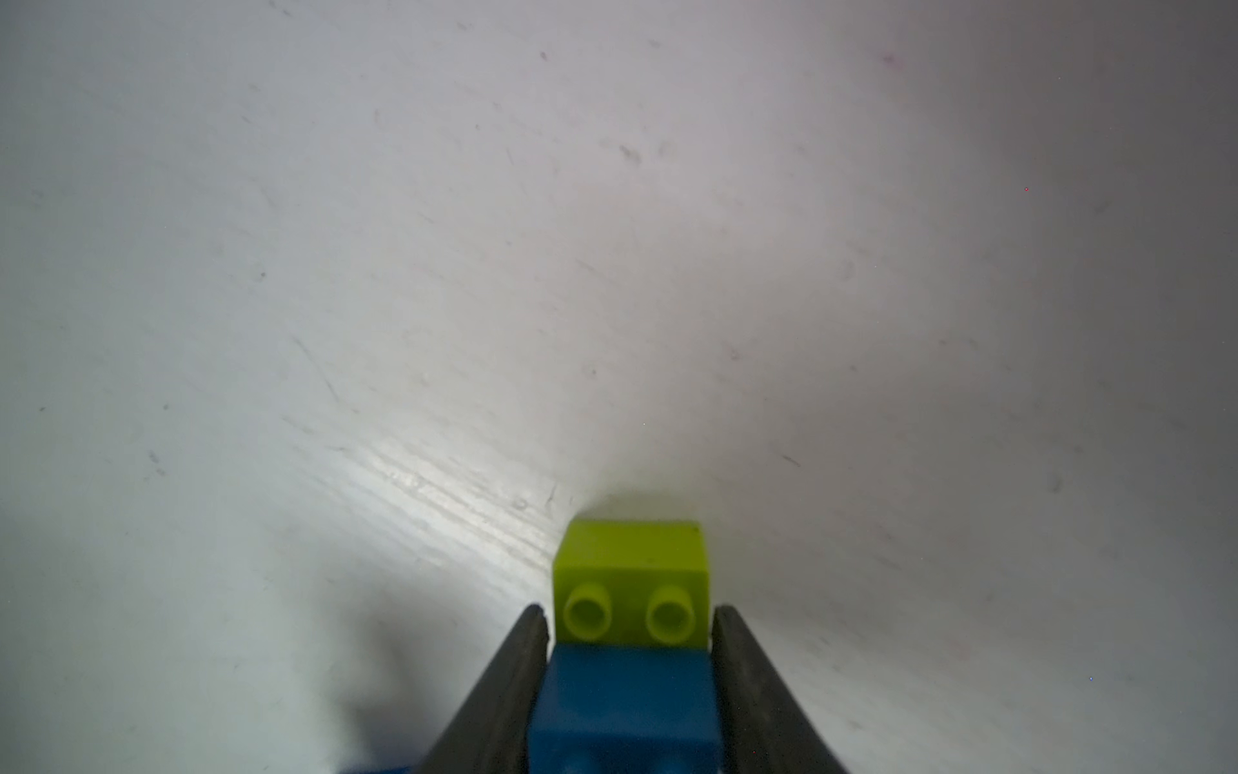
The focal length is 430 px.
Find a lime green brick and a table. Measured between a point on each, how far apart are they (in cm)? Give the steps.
Lime green brick: pixel (629, 576), depth ≈ 8.5 cm
Table: pixel (401, 269), depth ≈ 9.8 cm
Offset in the image plane ≈ 7.8 cm
Depth offset = 9.8 - 8.5 = 1.3 cm
Total distance = √(offset in the image plane² + depth offset²) = √(7.8² + 1.3²) = 7.9 cm
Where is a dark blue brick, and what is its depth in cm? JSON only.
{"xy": [624, 704], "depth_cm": 7.4}
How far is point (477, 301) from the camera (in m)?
0.10
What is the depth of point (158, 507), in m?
0.11
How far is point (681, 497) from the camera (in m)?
0.11
